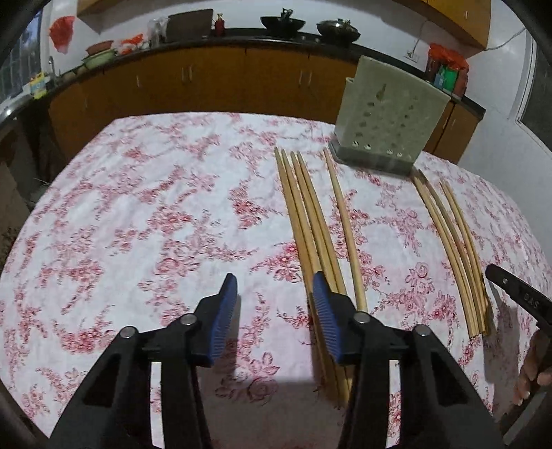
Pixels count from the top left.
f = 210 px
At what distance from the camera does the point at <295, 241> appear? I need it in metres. 0.178 metres.
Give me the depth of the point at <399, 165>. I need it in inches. 10.5 inches.
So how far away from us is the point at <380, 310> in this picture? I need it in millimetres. 143 millimetres.
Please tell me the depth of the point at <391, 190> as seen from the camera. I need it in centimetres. 25.0 centimetres.
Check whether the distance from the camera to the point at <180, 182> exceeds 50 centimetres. Nope.
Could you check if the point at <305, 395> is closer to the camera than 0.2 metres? Yep.
